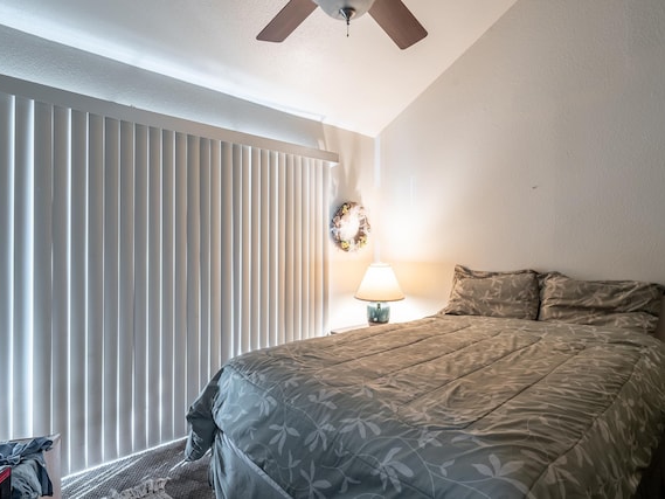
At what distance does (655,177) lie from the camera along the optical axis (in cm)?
194

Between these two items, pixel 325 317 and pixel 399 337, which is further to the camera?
pixel 325 317

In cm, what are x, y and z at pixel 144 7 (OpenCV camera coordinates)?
(-96, -123, 188)

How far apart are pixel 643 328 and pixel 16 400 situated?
9.88ft

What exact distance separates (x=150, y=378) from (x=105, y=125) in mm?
1398

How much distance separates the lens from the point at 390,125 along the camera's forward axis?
3316 mm

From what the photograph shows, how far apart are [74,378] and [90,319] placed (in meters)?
0.29

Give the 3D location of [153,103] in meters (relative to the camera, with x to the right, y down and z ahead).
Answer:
(-1.05, -0.86, 2.18)

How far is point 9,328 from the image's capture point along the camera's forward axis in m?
1.70

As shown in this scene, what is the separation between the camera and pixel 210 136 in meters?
2.27

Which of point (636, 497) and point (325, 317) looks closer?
point (636, 497)

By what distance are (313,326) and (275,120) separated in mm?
1613

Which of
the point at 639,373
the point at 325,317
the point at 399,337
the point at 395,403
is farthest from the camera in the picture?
the point at 325,317

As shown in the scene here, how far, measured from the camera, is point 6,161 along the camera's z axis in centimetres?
170

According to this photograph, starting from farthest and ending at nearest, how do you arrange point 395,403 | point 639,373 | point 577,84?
point 577,84 → point 639,373 → point 395,403

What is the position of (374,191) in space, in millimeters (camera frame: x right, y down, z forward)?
(399, -549, 3408)

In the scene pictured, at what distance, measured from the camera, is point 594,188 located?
84.6 inches

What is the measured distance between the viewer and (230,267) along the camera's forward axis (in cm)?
241

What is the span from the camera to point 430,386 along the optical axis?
44.8 inches

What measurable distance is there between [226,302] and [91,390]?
32.6 inches

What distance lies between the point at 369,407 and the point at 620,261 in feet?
6.29

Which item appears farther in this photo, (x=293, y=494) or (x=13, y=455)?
(x=13, y=455)

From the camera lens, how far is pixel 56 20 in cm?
181
